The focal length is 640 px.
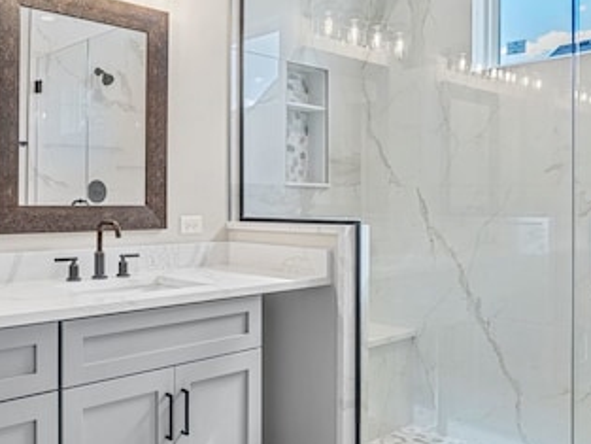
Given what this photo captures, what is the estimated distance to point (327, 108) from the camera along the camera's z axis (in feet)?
10.2

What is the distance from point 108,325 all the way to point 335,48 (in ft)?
6.47

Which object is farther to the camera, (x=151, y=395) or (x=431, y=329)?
(x=431, y=329)

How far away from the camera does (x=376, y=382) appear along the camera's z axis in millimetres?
2616

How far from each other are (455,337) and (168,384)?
1.46 meters

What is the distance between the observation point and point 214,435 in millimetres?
2029

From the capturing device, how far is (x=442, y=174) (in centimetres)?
285

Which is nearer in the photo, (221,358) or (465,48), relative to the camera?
(221,358)

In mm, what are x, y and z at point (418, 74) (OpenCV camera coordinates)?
(532, -661, 2991)

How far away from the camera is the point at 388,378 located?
106 inches

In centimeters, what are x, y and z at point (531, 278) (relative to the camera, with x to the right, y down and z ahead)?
(91, 23, 270)

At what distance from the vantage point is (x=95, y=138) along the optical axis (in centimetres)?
231

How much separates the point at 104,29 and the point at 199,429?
150 cm

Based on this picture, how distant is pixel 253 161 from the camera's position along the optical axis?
2934 mm

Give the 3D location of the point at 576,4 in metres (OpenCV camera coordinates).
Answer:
(1.01, -0.80, 2.55)

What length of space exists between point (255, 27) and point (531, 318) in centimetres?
171

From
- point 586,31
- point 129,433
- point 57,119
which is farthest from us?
point 586,31

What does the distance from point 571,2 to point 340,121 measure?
1.02 meters

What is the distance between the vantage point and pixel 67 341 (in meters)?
1.60

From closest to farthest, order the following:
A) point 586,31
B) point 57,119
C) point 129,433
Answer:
point 129,433 → point 57,119 → point 586,31

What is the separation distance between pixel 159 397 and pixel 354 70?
191 centimetres

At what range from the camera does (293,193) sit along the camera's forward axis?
3.00 metres
